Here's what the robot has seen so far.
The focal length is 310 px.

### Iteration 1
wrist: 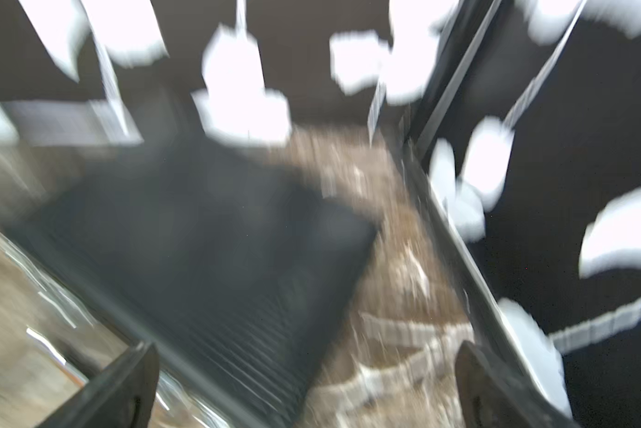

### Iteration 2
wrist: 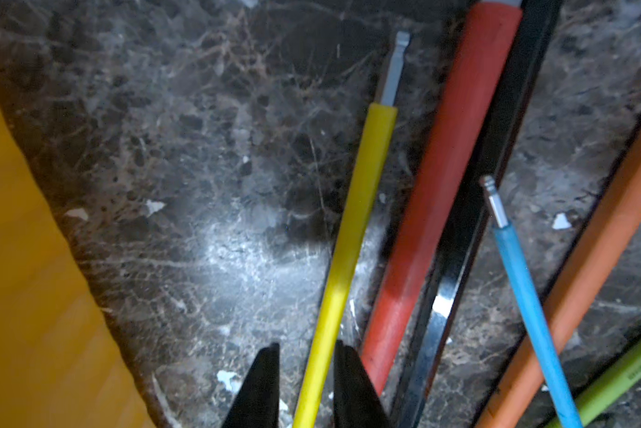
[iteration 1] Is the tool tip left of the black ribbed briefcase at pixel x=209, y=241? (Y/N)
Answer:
N.
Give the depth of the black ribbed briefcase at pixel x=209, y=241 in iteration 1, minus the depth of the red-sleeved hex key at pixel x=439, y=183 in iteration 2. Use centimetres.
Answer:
14.1 centimetres.
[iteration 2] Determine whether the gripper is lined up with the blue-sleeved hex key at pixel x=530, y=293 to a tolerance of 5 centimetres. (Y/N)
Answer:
N.
